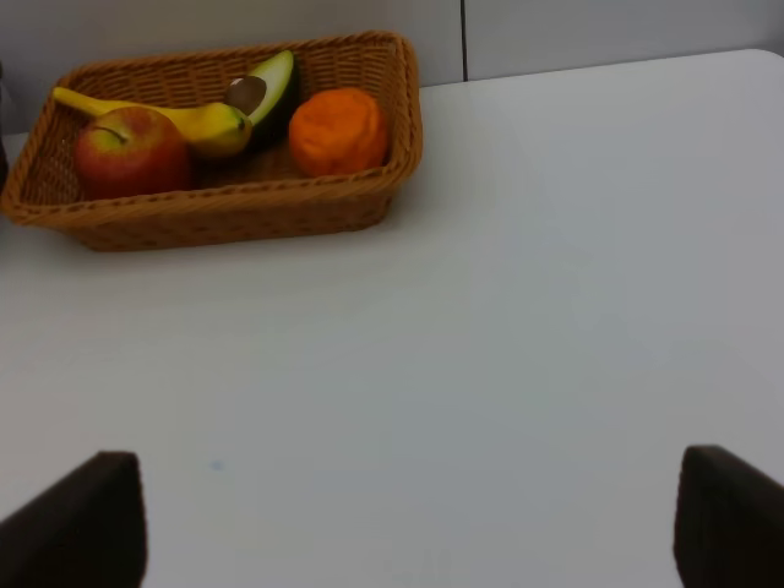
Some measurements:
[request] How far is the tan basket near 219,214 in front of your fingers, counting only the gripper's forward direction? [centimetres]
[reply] Measured along the approach axis, the fingertips are short of the tan basket near 219,214 by 39.0 cm.
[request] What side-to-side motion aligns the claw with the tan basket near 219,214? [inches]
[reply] The left/right gap between the gripper fingers and the tan basket near 219,214 measures 4.7 in to the left.
